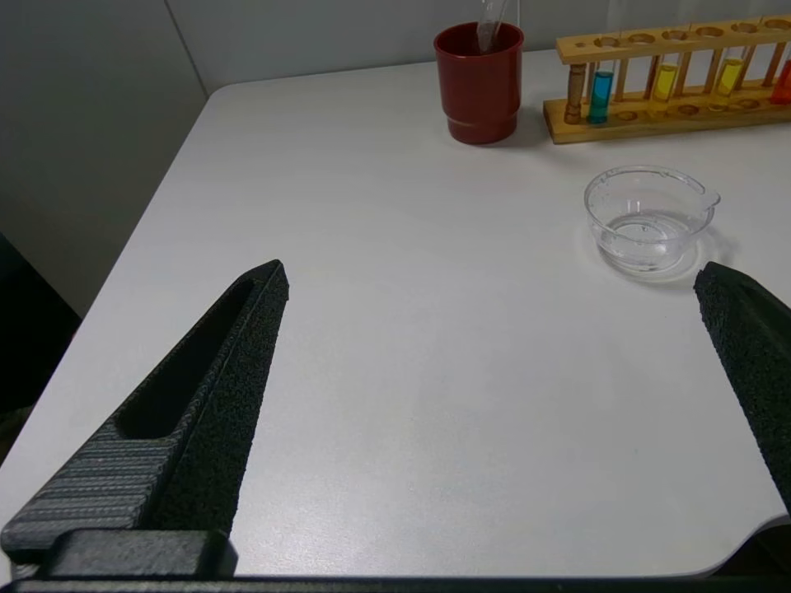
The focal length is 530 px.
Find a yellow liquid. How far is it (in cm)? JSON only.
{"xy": [734, 64], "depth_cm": 49.0}
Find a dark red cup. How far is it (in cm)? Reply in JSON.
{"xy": [477, 77], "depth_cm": 46.7}
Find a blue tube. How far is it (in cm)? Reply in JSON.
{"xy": [602, 79], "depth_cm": 48.2}
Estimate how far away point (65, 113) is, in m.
0.711
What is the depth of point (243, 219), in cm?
46.8
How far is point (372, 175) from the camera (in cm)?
49.3
